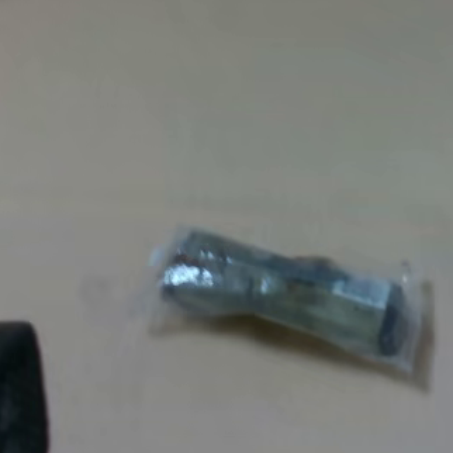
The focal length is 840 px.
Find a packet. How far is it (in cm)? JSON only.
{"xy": [296, 296], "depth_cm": 37.8}
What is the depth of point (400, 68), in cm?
51.8
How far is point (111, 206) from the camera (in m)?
0.449
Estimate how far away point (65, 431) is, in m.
0.372
